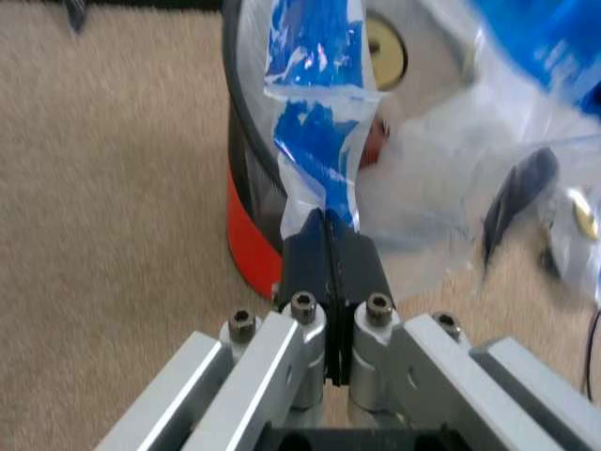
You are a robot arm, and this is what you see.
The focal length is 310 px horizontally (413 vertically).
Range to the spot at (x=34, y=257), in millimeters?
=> 363 millimeters
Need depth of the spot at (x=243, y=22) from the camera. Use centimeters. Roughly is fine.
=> 23 centimeters
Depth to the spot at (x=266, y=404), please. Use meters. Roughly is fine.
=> 0.07 meters
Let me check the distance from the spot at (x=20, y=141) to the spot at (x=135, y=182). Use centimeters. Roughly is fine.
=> 14 centimeters
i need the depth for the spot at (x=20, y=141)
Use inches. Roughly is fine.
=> 15 inches
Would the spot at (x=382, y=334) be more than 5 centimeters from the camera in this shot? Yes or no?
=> yes
